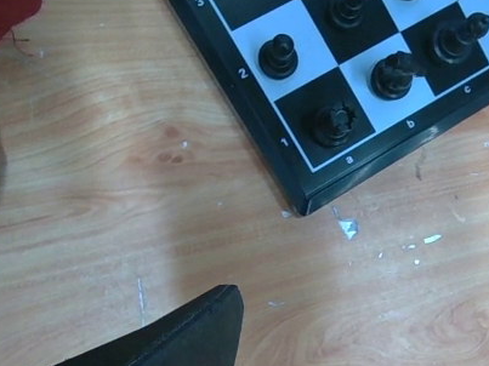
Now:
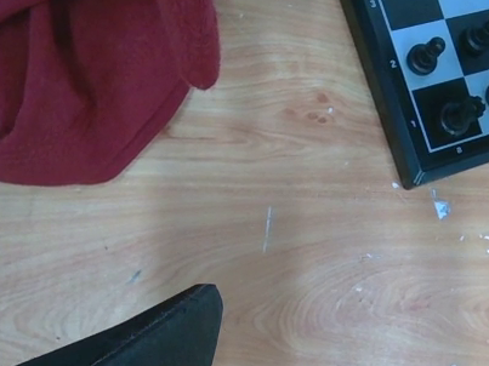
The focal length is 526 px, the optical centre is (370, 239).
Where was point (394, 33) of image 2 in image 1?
[236, 32]
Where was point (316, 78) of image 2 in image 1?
[157, 109]
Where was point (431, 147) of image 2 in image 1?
[313, 165]
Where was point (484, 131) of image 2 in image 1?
[378, 128]
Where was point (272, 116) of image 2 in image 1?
[114, 171]
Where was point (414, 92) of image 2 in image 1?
[277, 103]
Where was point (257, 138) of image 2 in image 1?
[102, 202]
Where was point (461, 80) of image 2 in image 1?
[336, 71]
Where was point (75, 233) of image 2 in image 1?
out of view
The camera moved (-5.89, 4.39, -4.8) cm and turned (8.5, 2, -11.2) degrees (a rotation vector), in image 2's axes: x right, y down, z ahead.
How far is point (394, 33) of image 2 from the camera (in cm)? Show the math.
In image 1: (236, 32)
Lens distortion: small
Corrected for the turn = (236, 32) rotated by (-8.5, -2, 11.2) degrees = (257, 94)
Disparity in x = 257 − 394 = -137 px
Pixels from centre = 257 − 370 = -113 px
Depth = (focal length × move right − pixels from centre × move ahead) / disparity = (526 × (-5.89) − (-113) × (-4.8)) / (-137) = (-3098.14 − 542.4) / (-137) = -3640.54 / (-137) = 26.6 cm
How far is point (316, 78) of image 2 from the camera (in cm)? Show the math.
In image 1: (157, 109)
Lens distortion: small
Corrected for the turn = (157, 109) rotated by (-8.5, -2, 11.2) degrees = (164, 148)
Disparity in x = 164 − 316 = -152 px
Pixels from centre = 164 − 370 = -206 px
Depth = (focal length × move right − pixels from centre × move ahead) / disparity = (526 × (-5.89) − (-206) × (-4.8)) / (-152) = (-3098.14 − 988.8) / (-152) = -4086.94 / (-152) = 26.9 cm
